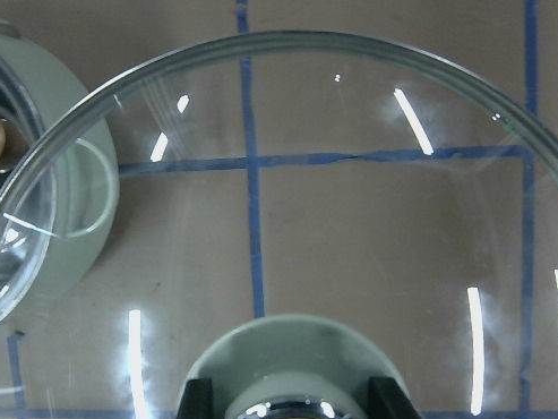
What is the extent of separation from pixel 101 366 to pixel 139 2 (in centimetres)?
33.9

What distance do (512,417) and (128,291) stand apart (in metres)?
0.371

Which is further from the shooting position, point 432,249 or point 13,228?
point 432,249

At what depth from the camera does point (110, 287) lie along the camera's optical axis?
19.18 inches

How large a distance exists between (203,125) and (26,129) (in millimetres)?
158

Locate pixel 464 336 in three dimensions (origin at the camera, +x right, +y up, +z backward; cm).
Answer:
(16.6, -11.4, -47.6)

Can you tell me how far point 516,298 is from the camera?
1.537 ft

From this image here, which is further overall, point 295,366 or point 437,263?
point 437,263

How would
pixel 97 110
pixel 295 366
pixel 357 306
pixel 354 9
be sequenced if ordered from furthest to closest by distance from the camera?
pixel 357 306 → pixel 354 9 → pixel 97 110 → pixel 295 366

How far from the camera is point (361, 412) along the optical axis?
0.139 m

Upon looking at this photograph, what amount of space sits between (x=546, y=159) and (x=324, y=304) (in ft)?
1.003

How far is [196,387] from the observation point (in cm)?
14.7

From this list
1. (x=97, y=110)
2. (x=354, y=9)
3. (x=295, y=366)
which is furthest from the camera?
(x=354, y=9)

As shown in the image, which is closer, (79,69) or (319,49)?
(319,49)

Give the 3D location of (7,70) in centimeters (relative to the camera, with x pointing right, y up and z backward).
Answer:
(-17.9, 9.2, -33.8)

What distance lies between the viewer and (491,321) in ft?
1.551

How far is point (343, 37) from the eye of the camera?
191 millimetres

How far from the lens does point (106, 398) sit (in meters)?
0.501

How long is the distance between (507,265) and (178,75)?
370 mm

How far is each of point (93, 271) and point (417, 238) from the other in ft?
0.982

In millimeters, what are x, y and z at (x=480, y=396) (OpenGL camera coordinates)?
(183, -170, -482)

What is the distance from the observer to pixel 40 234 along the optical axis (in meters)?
0.341

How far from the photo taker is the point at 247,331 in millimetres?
161
